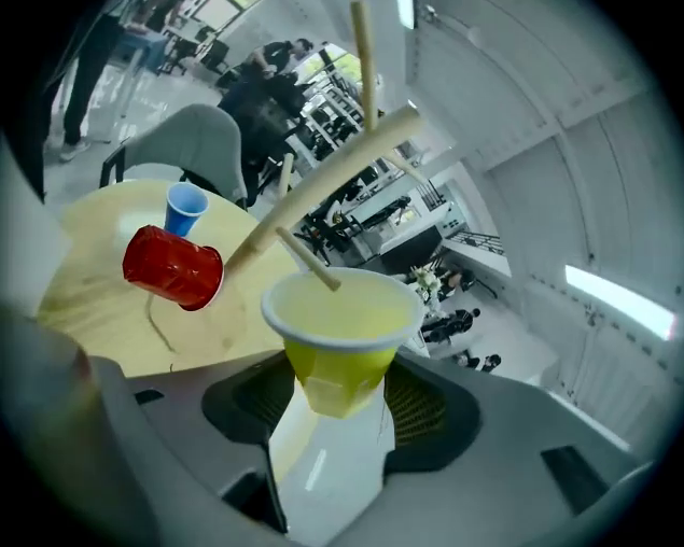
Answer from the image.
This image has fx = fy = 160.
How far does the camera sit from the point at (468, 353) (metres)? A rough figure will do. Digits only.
2.31
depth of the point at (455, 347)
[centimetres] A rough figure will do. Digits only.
319
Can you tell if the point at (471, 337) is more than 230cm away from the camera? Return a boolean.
True
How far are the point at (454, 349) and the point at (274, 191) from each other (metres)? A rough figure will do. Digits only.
4.75
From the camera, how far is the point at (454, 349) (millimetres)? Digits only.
3162
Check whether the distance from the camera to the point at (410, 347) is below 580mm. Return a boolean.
False
